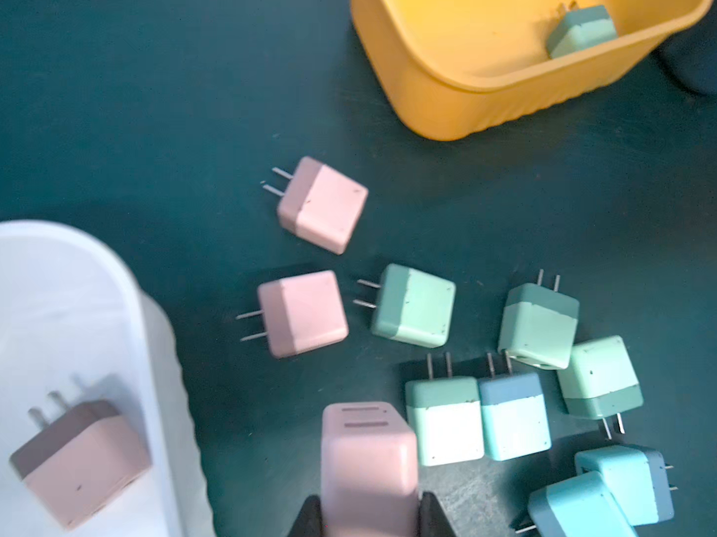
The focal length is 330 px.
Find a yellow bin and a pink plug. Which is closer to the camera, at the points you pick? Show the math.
Yellow bin: pixel (455, 48), depth ~ 25.6 cm
Pink plug: pixel (320, 206), depth ~ 19.8 cm
Comparison: 19.8 < 25.6
Closer: pink plug
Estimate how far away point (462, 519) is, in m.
0.21
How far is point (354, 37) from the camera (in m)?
0.25
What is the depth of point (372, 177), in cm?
23.4
